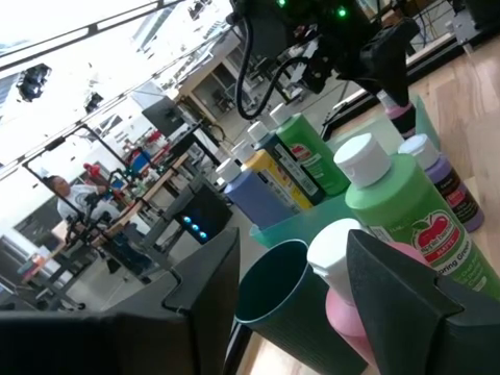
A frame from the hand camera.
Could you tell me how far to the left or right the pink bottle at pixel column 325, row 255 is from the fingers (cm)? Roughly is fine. Right 1 cm.
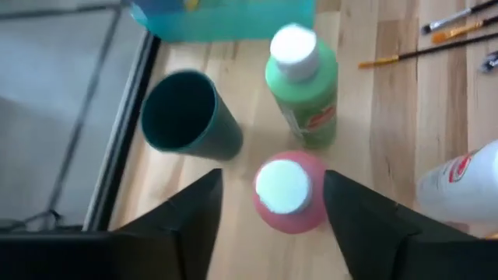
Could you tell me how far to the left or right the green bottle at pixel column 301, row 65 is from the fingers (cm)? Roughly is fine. Right 2 cm.
